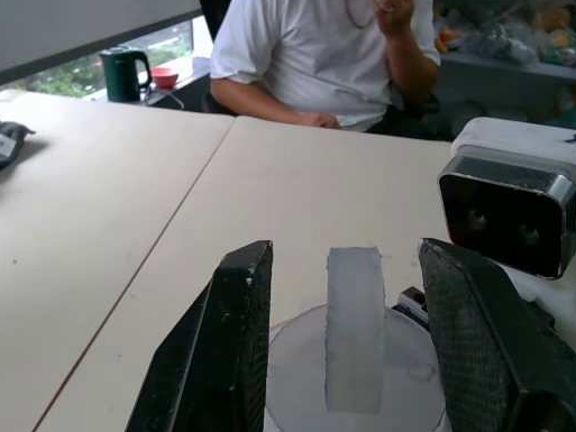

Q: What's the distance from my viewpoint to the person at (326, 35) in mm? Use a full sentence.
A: The camera is separated from the person at (326, 35) by 957 millimeters.
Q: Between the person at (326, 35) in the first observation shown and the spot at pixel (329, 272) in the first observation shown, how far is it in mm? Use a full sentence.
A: The estimated distance from the person at (326, 35) in the first observation shown to the spot at pixel (329, 272) in the first observation shown is 951 millimeters.
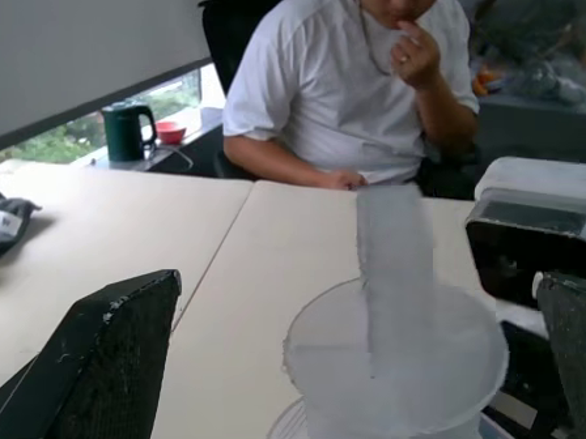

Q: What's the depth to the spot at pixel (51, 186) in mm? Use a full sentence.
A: Along the camera's viewing axis, the spot at pixel (51, 186) is 713 millimeters out.
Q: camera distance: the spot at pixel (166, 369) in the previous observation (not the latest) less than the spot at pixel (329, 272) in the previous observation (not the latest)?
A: yep
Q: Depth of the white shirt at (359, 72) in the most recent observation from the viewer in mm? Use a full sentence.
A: The distance from the camera to the white shirt at (359, 72) in the most recent observation is 1019 millimeters.
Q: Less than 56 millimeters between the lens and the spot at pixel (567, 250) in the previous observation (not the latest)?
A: nope
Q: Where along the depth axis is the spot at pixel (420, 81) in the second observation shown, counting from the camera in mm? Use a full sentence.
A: The spot at pixel (420, 81) in the second observation shown lies at roughly 957 millimeters from the camera.
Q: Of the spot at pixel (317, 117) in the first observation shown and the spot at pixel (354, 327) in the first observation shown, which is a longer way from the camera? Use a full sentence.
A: Of the spot at pixel (317, 117) in the first observation shown and the spot at pixel (354, 327) in the first observation shown, the one sitting further away is the spot at pixel (317, 117) in the first observation shown.
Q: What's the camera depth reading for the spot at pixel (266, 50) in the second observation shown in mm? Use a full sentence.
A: The distance from the camera to the spot at pixel (266, 50) in the second observation shown is 1010 millimeters.
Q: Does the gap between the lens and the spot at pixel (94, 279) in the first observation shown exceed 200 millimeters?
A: yep
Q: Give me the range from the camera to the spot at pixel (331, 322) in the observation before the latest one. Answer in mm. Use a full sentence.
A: The camera depth at the spot at pixel (331, 322) in the observation before the latest one is 88 millimeters.
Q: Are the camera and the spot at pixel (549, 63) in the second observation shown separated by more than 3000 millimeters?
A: nope
